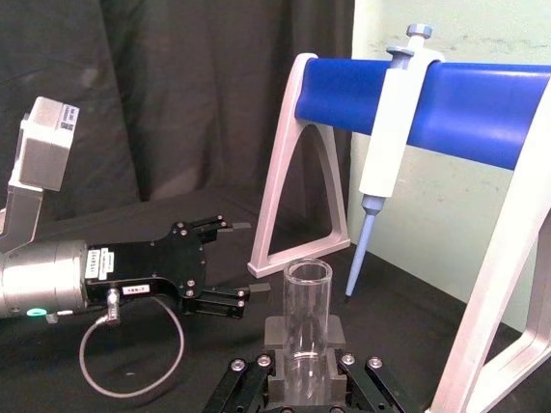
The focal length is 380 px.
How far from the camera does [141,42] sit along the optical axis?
64.6 centimetres

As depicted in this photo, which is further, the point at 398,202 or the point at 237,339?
the point at 398,202

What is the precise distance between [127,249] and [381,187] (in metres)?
0.222

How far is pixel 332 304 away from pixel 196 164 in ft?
1.454

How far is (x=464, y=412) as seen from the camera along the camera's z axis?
292 mm

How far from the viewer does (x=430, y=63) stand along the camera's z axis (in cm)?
30.2

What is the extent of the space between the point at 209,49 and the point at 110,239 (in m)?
0.385

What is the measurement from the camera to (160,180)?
0.751m

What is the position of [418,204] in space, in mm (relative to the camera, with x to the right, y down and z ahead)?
(310, -5, 826)

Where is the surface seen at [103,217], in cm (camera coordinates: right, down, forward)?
(-30.8, 2.0, 67.8)

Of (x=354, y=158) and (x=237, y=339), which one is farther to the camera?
(x=354, y=158)

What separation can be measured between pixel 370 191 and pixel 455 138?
0.076m

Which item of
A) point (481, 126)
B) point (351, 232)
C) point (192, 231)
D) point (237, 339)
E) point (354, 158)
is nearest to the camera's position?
point (481, 126)

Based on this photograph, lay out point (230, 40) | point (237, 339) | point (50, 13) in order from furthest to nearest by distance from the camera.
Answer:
point (230, 40)
point (50, 13)
point (237, 339)

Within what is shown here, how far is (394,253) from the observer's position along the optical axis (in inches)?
36.17

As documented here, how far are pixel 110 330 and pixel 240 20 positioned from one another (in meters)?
0.579

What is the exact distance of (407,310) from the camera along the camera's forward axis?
44.9 cm

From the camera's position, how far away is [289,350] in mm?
145

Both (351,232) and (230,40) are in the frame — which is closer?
(230,40)

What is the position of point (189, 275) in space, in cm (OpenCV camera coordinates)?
(-7.2, 5.8, 32.0)

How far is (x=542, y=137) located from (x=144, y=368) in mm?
375

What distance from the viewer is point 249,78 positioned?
2.472ft

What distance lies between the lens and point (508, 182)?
65.8cm
